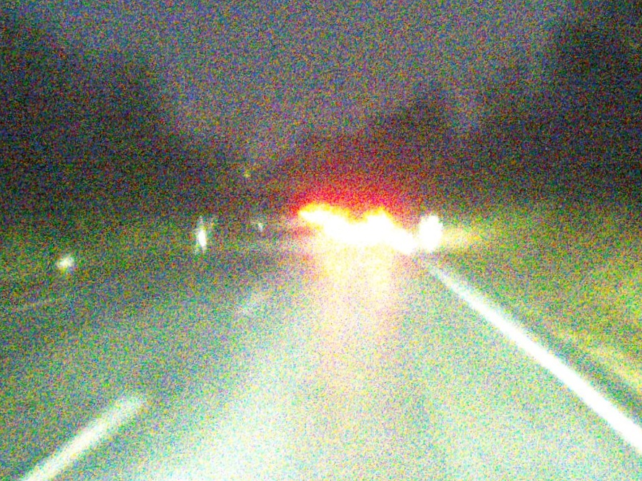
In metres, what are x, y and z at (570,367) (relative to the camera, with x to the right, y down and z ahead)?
(2.39, 1.17, 11.12)

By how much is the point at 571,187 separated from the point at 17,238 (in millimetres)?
18541

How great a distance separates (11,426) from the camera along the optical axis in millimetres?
8504

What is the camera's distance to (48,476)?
6.89 meters

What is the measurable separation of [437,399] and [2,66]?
30288mm

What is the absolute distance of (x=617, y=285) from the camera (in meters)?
22.1

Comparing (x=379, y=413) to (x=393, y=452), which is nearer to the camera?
(x=393, y=452)

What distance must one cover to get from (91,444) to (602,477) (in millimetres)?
3365

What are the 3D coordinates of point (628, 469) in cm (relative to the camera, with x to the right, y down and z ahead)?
(183, 130, 690)

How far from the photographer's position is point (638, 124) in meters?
32.5

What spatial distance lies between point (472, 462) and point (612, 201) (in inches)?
1150

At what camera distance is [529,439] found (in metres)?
7.69

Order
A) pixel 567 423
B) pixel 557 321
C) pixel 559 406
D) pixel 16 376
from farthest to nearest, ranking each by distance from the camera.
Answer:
pixel 557 321 → pixel 16 376 → pixel 559 406 → pixel 567 423

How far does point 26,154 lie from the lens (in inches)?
1524

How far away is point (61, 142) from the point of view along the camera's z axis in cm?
3983

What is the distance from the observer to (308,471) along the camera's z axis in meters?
6.72

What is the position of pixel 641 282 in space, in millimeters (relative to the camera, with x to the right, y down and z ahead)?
(6344, 782, 22813)

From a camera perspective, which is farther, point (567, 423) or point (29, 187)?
point (29, 187)

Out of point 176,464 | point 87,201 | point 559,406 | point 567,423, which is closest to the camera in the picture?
point 176,464

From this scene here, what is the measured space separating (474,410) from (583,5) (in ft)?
96.9

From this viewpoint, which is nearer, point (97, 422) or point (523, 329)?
point (97, 422)

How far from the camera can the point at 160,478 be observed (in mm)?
6818

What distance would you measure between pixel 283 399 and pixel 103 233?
34.3 metres
